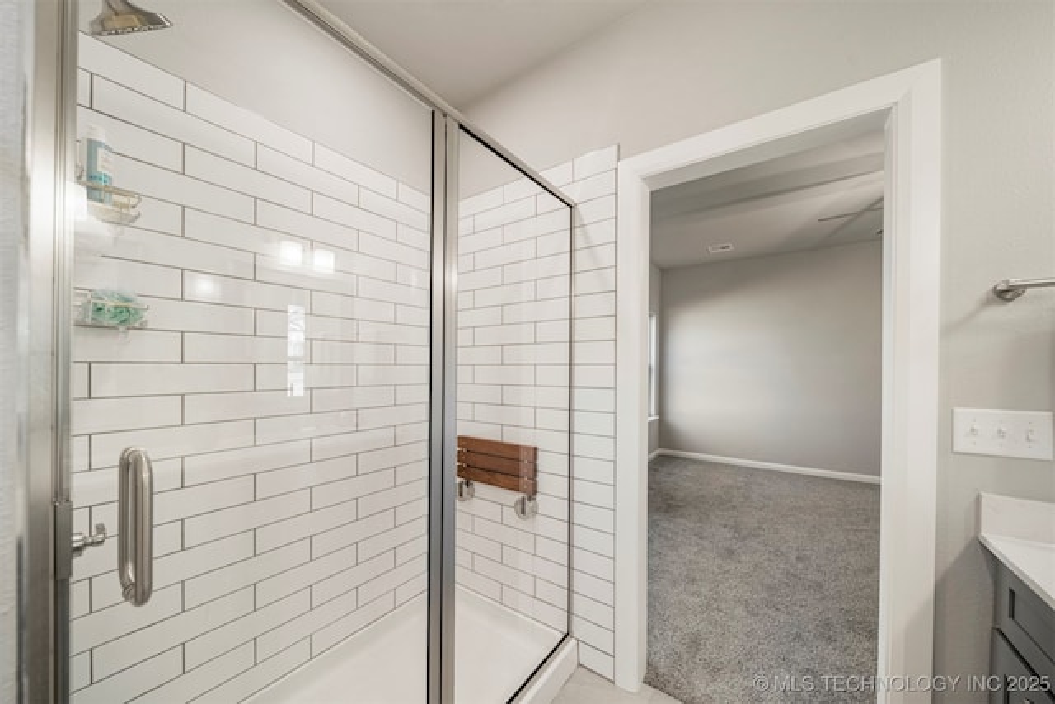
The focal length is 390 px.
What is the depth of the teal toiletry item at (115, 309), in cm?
96.8
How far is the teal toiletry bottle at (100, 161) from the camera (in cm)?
90.3
